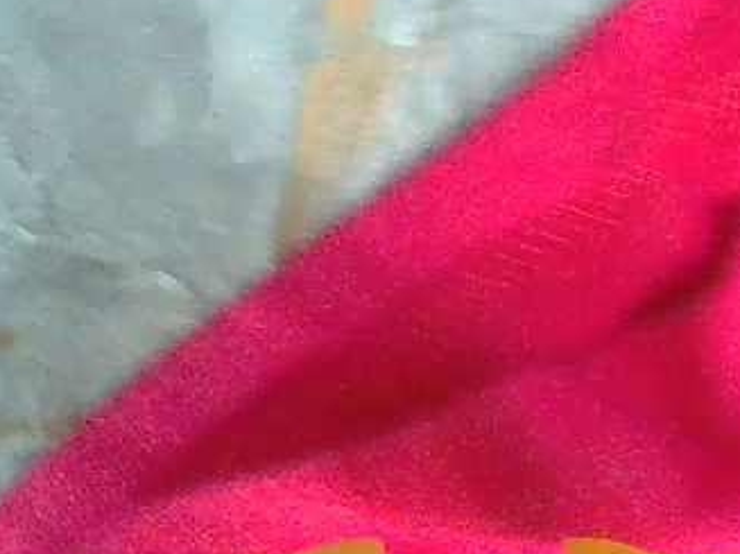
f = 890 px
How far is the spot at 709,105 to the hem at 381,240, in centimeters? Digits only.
4.5
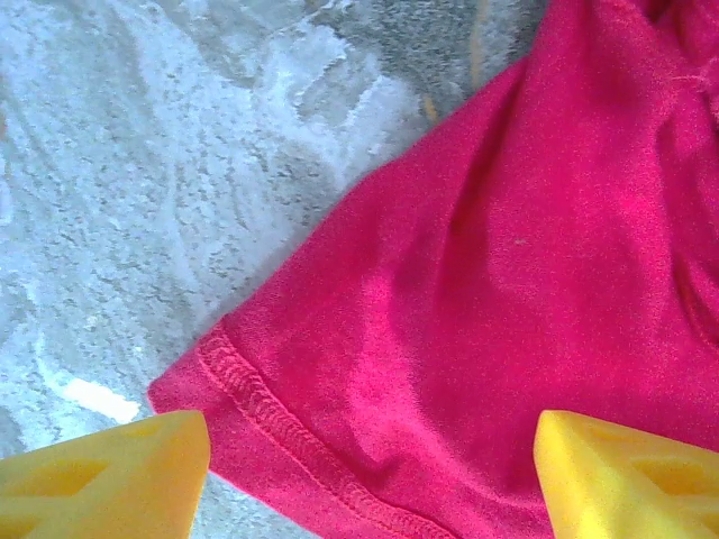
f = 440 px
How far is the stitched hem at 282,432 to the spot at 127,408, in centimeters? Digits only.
4.0
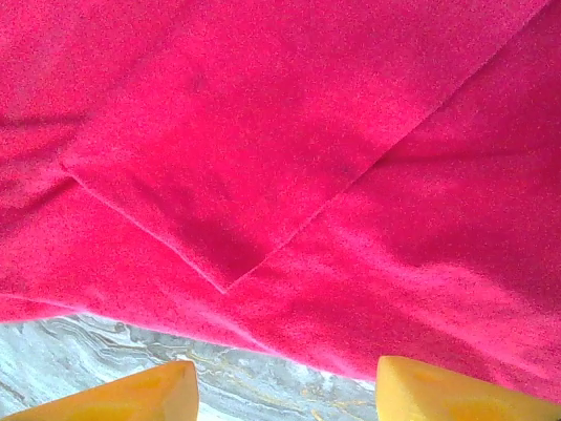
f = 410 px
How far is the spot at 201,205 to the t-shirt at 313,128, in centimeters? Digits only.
5.7
